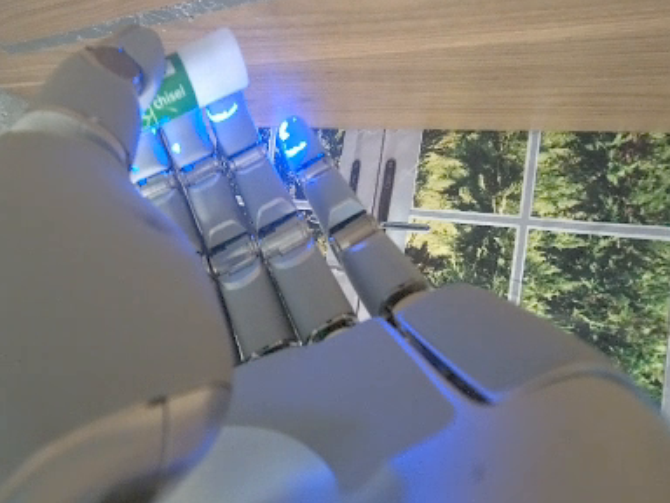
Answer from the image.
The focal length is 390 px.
### Between the spot at pixel (x=184, y=182) and the spot at pixel (x=458, y=121), how far is it? [cm] Number only.
39.1

### Tell which is farther away: the spot at pixel (x=205, y=245) or the spot at pixel (x=540, y=198).
spot at pixel (x=540, y=198)

### Give the depth of the spot at pixel (x=182, y=213) relative to the camera. [cm] Number only.
12.4

### Please compute the straight-line distance between the spot at pixel (x=590, y=135) and the spot at pixel (x=182, y=213). [cm] Number only.
44.5

